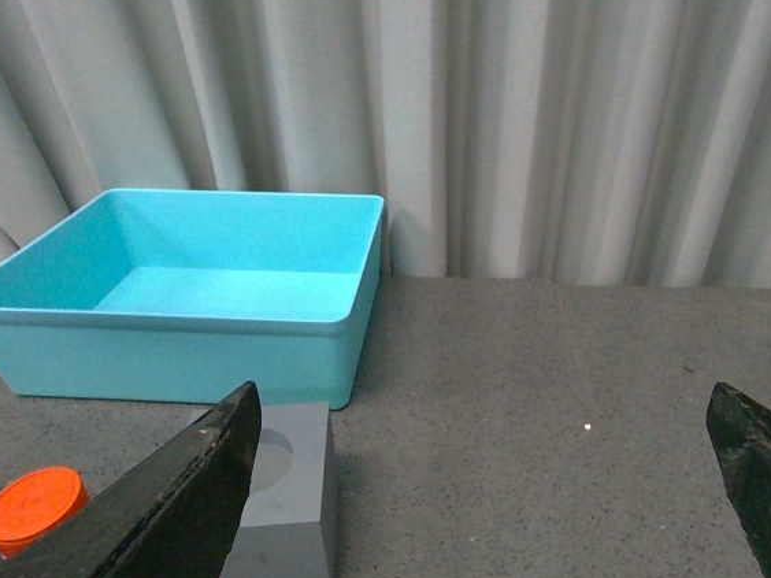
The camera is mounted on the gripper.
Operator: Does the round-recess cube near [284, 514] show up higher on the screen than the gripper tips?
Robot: no
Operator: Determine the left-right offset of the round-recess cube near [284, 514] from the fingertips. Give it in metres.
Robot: 0.085 m left
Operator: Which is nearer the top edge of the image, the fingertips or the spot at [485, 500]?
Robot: the fingertips
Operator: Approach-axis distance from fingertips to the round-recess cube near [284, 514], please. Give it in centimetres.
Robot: approximately 11.0 cm
